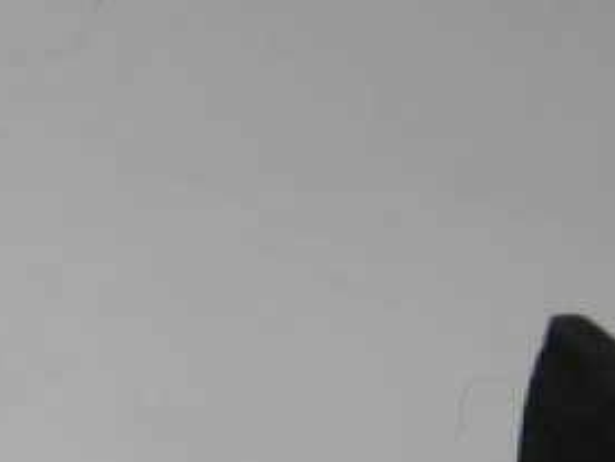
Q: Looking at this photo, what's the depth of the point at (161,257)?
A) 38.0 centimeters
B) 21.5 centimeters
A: A
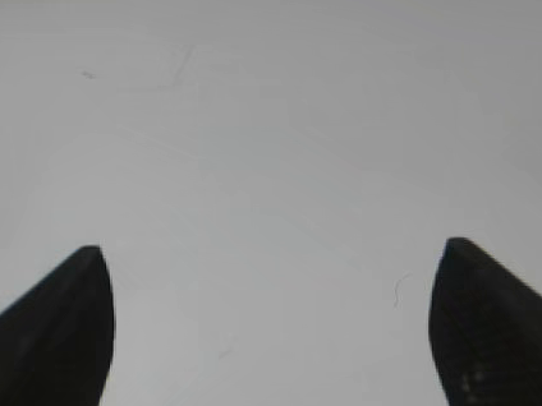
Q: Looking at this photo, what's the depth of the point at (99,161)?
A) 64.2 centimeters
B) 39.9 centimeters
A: B
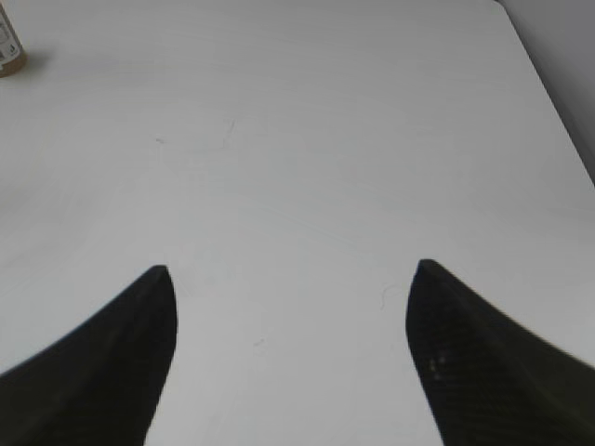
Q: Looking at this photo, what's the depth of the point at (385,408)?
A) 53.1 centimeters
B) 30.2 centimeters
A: B
